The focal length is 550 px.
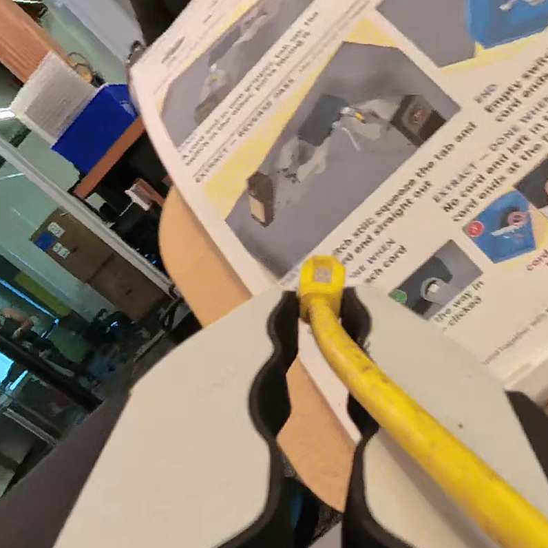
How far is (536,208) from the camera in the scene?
23.7 cm

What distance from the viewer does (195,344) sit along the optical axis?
10.6cm

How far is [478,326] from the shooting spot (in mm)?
233

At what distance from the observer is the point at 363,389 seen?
0.089 meters

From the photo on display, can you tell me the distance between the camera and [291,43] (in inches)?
13.22

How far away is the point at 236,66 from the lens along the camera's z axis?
0.359 metres

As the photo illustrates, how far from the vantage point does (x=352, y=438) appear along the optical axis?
0.248 metres

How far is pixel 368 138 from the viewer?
11.38 inches

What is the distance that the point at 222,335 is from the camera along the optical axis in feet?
0.356
